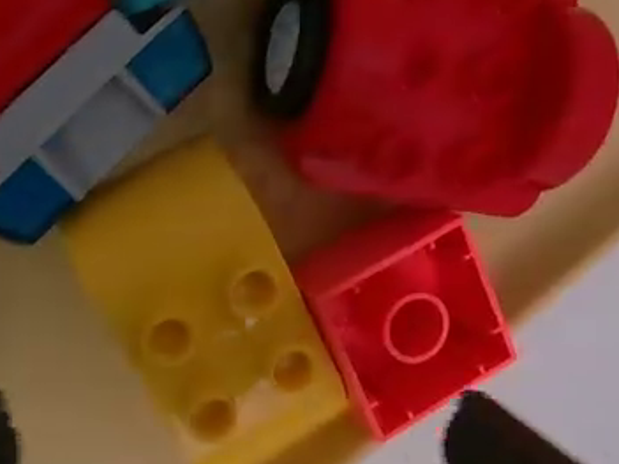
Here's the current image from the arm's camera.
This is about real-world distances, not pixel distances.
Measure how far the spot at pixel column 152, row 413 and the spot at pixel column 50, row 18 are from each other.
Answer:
0.080 m.
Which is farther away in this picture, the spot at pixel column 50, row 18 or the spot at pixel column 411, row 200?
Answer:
The spot at pixel column 411, row 200.
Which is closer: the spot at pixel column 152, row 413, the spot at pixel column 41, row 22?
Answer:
The spot at pixel column 41, row 22.
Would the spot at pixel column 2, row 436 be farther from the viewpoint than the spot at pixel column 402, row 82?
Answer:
No.
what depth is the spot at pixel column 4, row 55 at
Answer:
0.097 m.
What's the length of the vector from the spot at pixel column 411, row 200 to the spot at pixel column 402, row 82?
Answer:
0.022 m.
